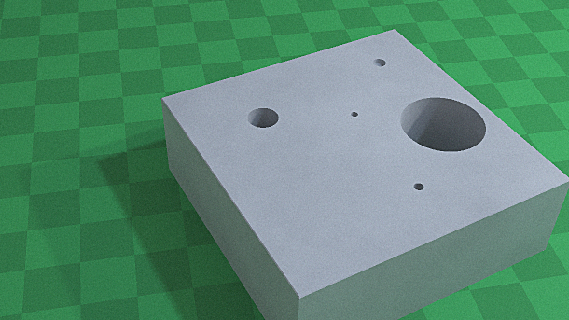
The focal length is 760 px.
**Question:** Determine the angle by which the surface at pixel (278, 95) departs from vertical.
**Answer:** About 90 deg

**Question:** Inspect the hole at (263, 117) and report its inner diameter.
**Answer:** About 2 cm

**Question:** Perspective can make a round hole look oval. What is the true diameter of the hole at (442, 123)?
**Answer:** About 5 cm

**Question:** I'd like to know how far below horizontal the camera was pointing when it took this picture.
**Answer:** About 42 deg

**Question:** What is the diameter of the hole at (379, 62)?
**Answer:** About 1 cm

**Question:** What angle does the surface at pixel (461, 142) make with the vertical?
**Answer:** About 0 deg

